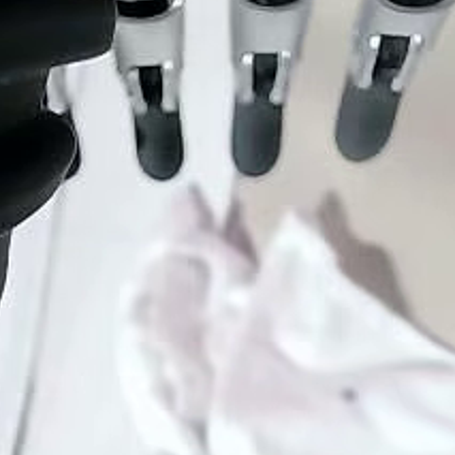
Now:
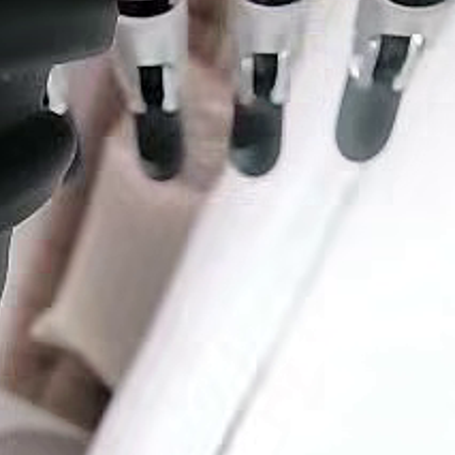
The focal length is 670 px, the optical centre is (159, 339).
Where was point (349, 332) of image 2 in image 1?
[49, 322]
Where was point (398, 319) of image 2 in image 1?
[81, 298]
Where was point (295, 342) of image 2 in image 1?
[11, 345]
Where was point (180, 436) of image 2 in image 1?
out of view
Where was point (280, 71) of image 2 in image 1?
on the gripper
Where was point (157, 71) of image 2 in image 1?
on the gripper
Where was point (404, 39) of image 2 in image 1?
on the gripper
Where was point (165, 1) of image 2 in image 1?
on the gripper
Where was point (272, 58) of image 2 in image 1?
on the gripper
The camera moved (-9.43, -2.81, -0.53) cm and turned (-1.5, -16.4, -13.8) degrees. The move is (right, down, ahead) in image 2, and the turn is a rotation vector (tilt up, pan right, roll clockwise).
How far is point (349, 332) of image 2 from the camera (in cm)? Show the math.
In image 1: (49, 322)
Lens distortion: small
Without the rotation = (49, 322) rotated by (1.5, 16.4, 13.8) degrees = (250, 302)
Shift in x = 250 − 349 = -99 px
Pixels from centre = 250 − 159 = 91 px
Depth = (focal length × move right − pixels from centre × move ahead) / shift = (670 × (-9.43) − 91 × (-0.53)) / (-99) = (-6318.1 − (-48.23)) / (-99) = -6269.87 / (-99) = 63.3 cm
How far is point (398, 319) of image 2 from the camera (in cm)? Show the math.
In image 1: (81, 298)
Lens distortion: small
Without the rotation = (81, 298) rotated by (1.5, 16.4, 13.8) degrees = (287, 286)
Shift in x = 287 − 398 = -111 px
Pixels from centre = 287 − 159 = 128 px
Depth = (focal length × move right − pixels from centre × move ahead) / shift = (670 × (-9.43) − 128 × (-0.53)) / (-111) = (-6318.1 − (-67.84)) / (-111) = -6250.26 / (-111) = 56.3 cm
